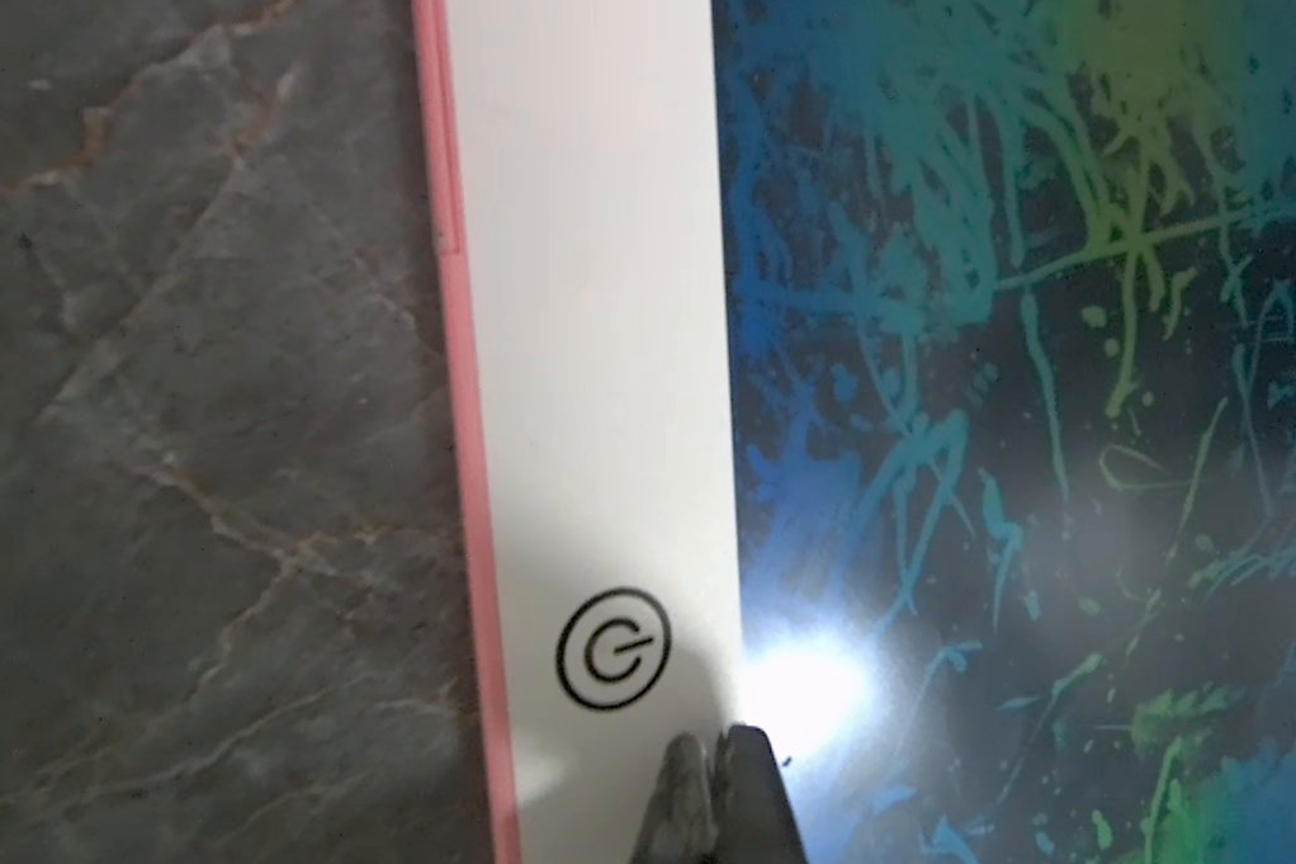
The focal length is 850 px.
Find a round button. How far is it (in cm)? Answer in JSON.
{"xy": [613, 640], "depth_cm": 9.2}
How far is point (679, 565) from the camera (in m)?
0.094
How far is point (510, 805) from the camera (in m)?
0.090
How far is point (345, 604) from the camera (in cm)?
8.3
